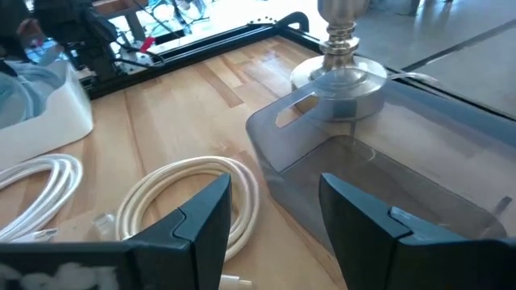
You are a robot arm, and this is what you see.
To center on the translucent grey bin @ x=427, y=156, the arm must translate right.
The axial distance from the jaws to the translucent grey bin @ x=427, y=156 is 0.157 meters.
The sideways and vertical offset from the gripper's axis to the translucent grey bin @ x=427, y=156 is 0.170 meters right and 0.052 meters down.
